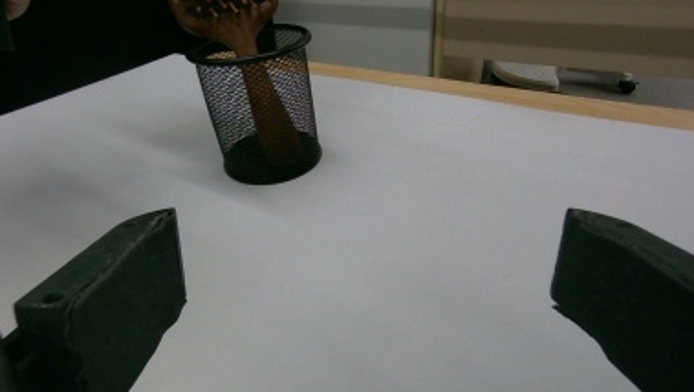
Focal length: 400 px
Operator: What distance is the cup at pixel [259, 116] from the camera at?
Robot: 278 millimetres
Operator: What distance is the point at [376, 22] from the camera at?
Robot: 1519 millimetres
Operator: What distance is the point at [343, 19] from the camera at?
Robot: 1579 millimetres
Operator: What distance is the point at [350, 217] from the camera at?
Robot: 267 millimetres
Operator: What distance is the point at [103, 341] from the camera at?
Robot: 62 millimetres
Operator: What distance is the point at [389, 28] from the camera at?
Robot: 1502 millimetres
